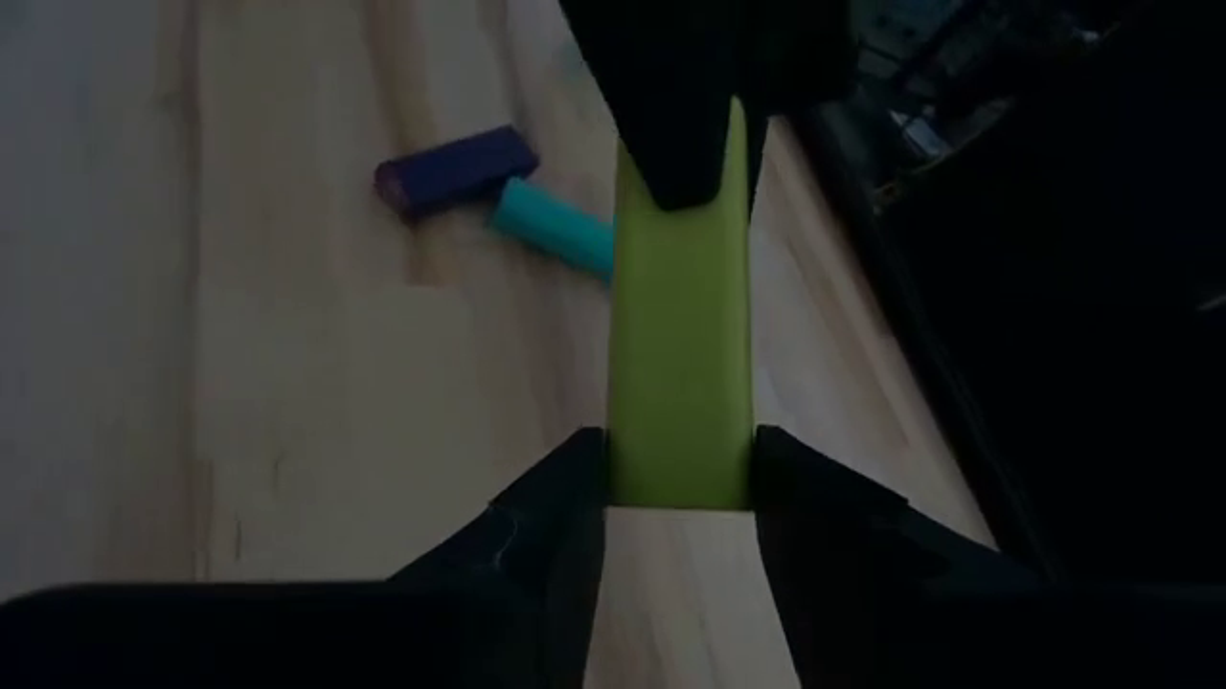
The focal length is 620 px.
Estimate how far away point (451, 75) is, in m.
0.316
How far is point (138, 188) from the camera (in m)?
0.209
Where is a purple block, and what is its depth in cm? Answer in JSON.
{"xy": [454, 169], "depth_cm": 26.6}
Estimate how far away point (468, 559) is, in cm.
6.1
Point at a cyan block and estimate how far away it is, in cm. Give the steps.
Pixel: (556, 224)
Endpoints: (547, 253), (571, 205)
Span in the image = √((571 − 547)² + (253 − 205)²) = 54 px
Real span ≈ 2.5 cm
Distance = focal length × real span ÷ span in the image = 620 × 2.5 ÷ 54 = 28.7 cm
